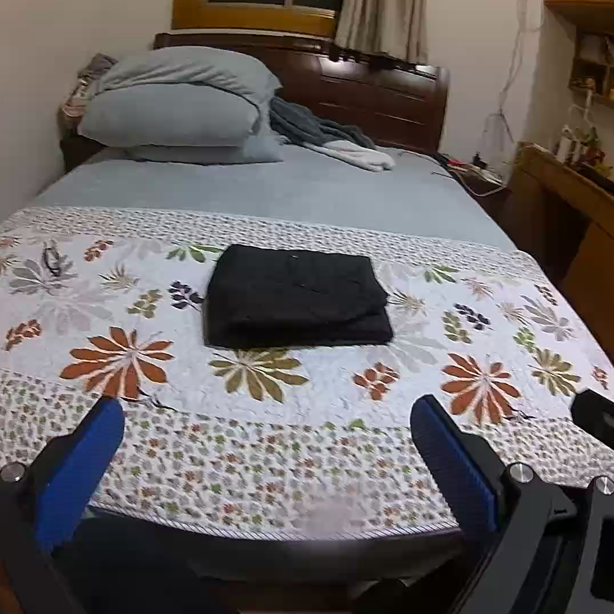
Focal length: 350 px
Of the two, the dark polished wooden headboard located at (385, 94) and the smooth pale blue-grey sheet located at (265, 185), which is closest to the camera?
The smooth pale blue-grey sheet is the nearer one.
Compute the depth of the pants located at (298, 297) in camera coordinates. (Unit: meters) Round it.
Approximately 0.60 m.
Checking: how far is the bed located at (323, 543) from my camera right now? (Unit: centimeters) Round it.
The depth is 35 cm.
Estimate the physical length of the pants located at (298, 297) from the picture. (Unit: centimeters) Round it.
I make the pants located at (298, 297) about 34 cm.
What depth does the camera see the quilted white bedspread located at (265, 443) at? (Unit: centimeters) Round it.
Maybe 44 cm.
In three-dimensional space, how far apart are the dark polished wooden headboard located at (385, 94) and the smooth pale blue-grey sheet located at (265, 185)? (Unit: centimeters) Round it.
approx 130 cm
